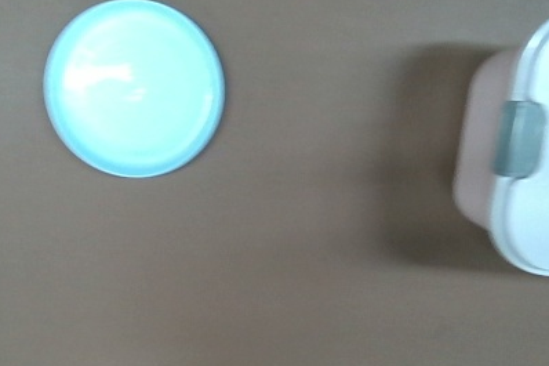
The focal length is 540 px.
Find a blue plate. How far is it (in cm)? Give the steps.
Pixel: (134, 78)
Endpoints: (44, 88), (224, 88)
Size in pixels = 224 − 44 = 180 px
Actual size ≈ 19.0 cm
Distance from the camera = focal length × actual size ÷ size in pixels = 540 × 19.0 ÷ 180 = 57.0 cm
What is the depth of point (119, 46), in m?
0.566
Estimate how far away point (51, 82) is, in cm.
56.6
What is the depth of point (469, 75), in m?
0.597
